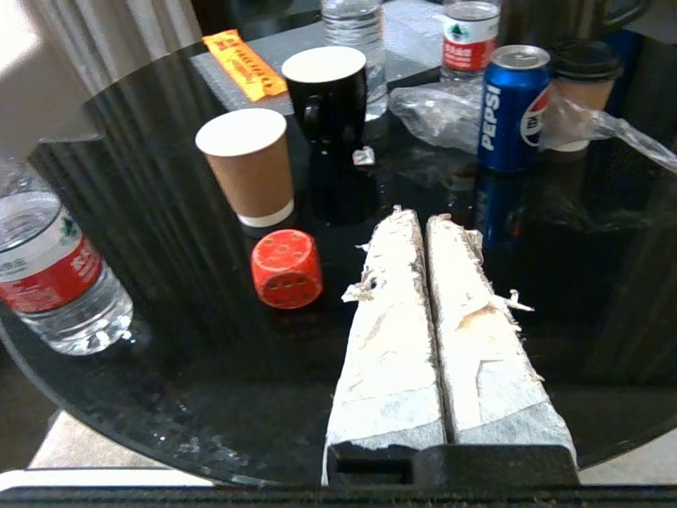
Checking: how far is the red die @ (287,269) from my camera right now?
~35.4cm

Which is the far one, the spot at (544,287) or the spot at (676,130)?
The spot at (676,130)

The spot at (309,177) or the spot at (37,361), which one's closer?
The spot at (37,361)

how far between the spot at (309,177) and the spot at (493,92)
~21.8cm

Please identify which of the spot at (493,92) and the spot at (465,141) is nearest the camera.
The spot at (493,92)

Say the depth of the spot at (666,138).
~49.0cm

